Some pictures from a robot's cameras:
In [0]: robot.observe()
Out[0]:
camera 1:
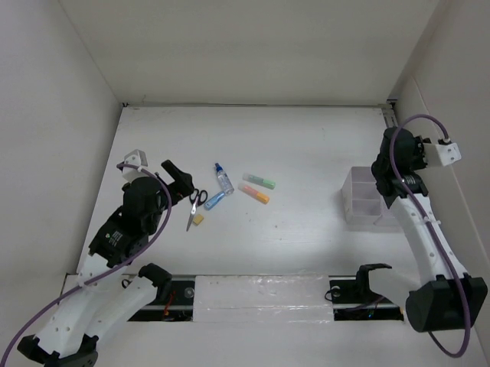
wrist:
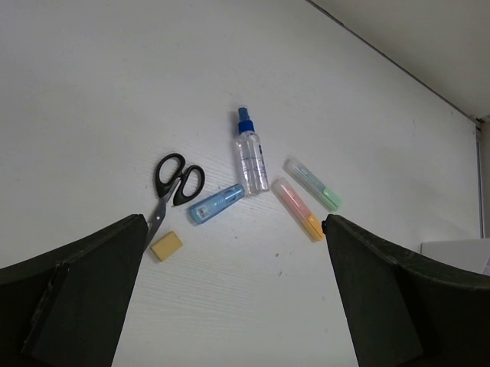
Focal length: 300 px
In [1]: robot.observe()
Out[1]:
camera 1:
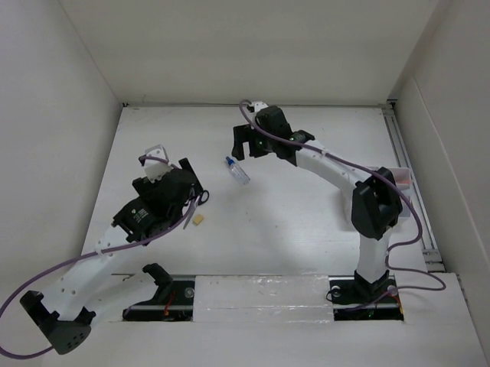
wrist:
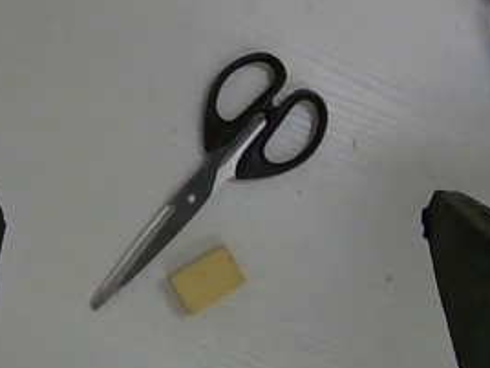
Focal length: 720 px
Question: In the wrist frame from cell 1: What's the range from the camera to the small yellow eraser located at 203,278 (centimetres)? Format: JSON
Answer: {"result_cm": 35.6}

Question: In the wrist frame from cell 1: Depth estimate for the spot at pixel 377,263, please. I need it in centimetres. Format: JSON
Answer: {"result_cm": 38.4}

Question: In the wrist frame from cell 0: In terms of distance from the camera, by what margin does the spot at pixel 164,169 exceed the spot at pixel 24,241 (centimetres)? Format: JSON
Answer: {"result_cm": 8.1}

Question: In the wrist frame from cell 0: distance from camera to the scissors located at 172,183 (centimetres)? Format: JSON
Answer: {"result_cm": 38.1}

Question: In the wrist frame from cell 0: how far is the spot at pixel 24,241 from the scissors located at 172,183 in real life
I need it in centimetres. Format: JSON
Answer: {"result_cm": 16.5}

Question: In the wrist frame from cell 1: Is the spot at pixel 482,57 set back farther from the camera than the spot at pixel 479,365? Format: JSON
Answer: {"result": true}

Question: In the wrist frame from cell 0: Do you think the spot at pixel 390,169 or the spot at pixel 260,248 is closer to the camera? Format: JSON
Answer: {"result": "spot at pixel 260,248"}

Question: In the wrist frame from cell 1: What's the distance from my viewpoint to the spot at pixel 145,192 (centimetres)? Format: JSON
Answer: {"result_cm": 36.6}

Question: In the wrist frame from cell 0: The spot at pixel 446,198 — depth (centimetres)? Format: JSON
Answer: {"result_cm": 67.6}

